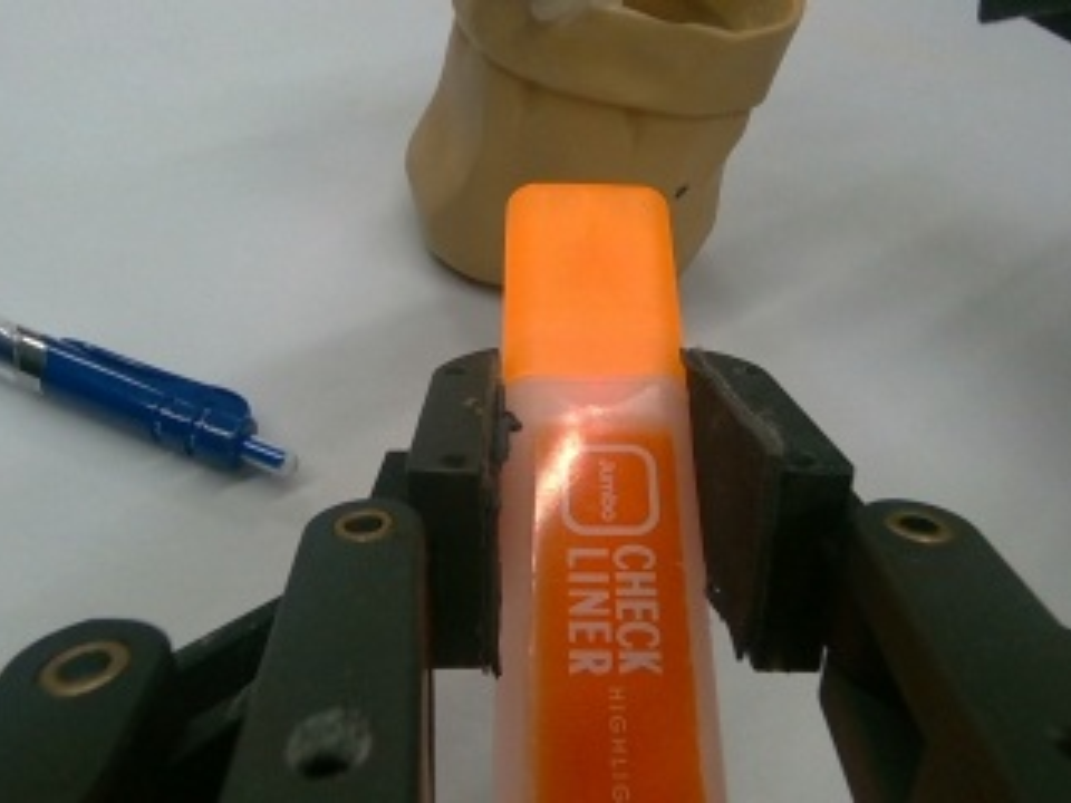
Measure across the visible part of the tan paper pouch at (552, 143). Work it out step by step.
True size: about 8.3 cm
Edge pixels: (409, 143), (737, 143)
Size in the image = 737 - 409 = 328 px
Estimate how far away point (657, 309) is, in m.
0.09
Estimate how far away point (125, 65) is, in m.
0.23
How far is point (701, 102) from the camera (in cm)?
15.3
